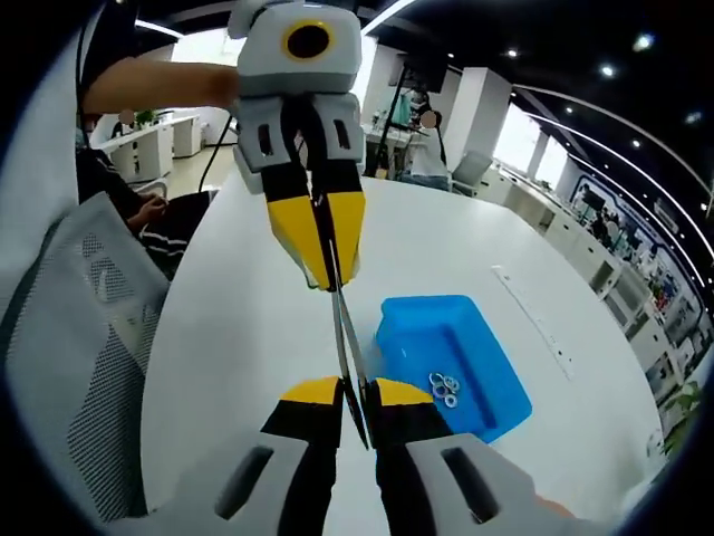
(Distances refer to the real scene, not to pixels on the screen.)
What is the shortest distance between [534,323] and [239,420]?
46.8 centimetres

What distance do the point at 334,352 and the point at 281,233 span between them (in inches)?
6.48

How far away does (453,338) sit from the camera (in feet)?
0.908

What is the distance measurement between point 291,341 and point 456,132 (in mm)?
4364

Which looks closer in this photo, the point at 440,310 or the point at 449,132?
the point at 440,310

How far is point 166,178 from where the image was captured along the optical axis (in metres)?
2.136

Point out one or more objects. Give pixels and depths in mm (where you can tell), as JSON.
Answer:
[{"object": "container", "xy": [452, 357], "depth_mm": 257}, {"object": "tweezers", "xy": [340, 324]}]

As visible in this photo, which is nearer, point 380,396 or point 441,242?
point 380,396

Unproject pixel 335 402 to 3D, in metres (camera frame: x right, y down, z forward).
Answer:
(-0.009, 0.050, 0.081)

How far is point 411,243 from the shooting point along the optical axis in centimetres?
44.3

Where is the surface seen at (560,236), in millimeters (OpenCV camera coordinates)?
(2127, -388, 1786)

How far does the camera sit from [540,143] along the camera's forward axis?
11.768 feet

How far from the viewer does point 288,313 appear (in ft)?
0.859

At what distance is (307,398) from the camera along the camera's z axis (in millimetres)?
82

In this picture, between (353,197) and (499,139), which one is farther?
(499,139)

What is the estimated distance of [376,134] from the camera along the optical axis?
1.953 meters

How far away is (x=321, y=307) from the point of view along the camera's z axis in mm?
280

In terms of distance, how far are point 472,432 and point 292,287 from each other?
27.4 centimetres
